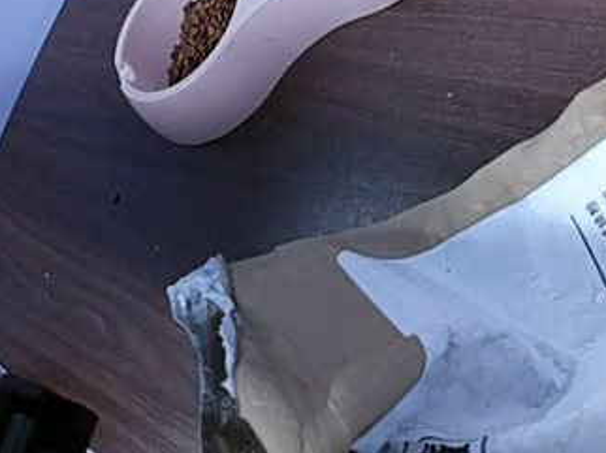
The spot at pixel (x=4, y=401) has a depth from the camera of 15.8 cm.
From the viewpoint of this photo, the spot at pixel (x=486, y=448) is 10.5 cm away.
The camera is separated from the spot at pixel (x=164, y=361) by 44.1 cm.
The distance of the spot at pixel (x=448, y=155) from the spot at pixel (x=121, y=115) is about 31.8 cm.
